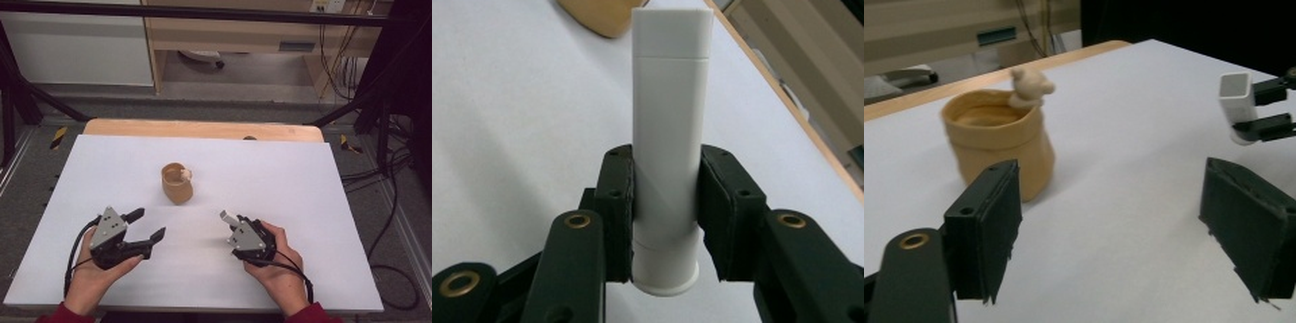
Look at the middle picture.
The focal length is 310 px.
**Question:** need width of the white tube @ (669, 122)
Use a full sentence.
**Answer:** The real-world width of the white tube @ (669, 122) is close to 2 cm.

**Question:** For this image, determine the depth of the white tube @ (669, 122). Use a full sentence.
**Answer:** The camera is separated from the white tube @ (669, 122) by 8 cm.

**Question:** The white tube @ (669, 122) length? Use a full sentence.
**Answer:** The overall length of the white tube @ (669, 122) works out to 8 cm.

